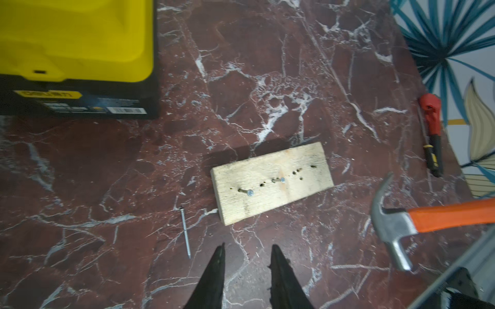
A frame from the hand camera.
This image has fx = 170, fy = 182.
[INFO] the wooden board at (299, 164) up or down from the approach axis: down
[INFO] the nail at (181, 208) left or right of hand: left
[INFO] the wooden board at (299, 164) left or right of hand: right
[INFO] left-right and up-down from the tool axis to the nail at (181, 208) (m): 0.100 to the left, 0.102 down
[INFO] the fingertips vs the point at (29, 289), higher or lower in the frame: higher
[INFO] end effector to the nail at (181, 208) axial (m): 0.139
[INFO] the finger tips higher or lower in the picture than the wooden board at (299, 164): lower
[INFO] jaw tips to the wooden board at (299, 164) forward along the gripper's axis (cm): 19.4
